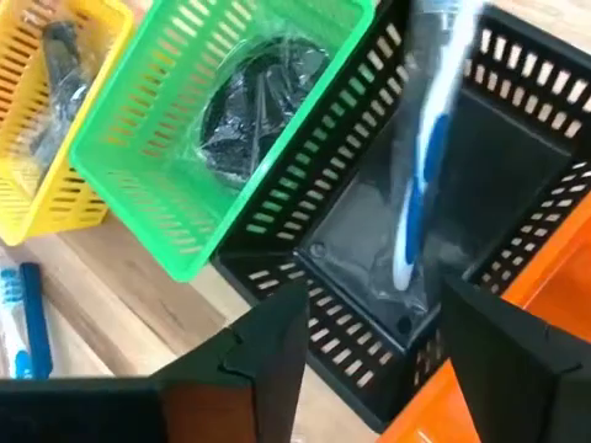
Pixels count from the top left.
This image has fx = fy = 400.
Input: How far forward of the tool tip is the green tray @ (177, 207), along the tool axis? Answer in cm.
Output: 12.4 cm or so.
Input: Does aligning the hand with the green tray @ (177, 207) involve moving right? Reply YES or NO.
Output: NO
